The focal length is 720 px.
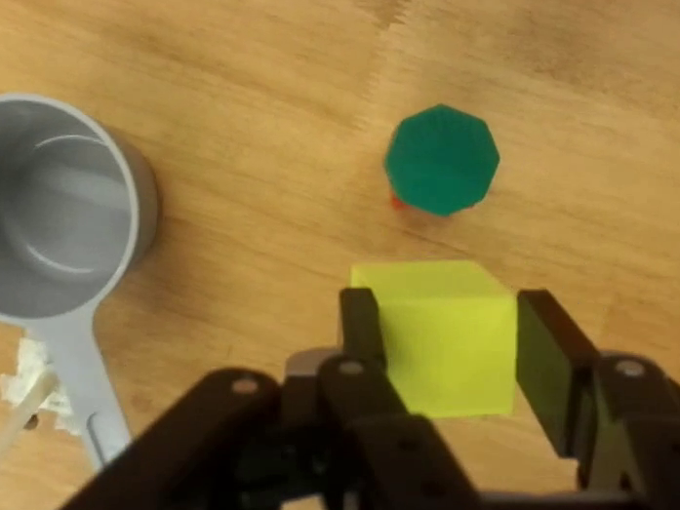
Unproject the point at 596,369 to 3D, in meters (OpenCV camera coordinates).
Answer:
(0.045, 0.020, 0.129)

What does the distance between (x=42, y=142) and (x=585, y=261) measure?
0.808 feet

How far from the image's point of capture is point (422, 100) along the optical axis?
0.32 metres

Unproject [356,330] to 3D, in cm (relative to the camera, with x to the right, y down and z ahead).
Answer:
(0.3, 1.5, 14.5)

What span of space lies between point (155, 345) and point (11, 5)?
0.16 meters

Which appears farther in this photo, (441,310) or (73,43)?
(73,43)

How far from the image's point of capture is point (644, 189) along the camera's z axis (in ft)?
1.05

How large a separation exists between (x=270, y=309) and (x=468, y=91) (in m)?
0.13

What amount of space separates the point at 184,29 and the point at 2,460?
21.9cm

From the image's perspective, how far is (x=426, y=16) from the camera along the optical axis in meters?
0.31

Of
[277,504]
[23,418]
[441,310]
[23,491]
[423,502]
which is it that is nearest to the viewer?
[423,502]

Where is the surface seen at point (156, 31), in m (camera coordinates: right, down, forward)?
(-0.080, -0.098, 0.311)

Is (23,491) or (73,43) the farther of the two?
(23,491)

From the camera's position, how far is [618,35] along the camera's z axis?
0.31 meters

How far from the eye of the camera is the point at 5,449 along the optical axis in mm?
312

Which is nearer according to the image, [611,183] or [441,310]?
[441,310]

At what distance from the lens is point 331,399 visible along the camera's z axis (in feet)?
0.38

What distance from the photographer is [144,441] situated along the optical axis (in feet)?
0.34

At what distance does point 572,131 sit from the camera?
31.6 cm

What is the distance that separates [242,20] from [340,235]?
0.339ft

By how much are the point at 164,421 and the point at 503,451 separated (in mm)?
256

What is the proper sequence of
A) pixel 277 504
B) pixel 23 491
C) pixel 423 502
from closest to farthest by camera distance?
pixel 423 502
pixel 277 504
pixel 23 491

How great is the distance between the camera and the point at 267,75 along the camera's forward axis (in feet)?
1.03
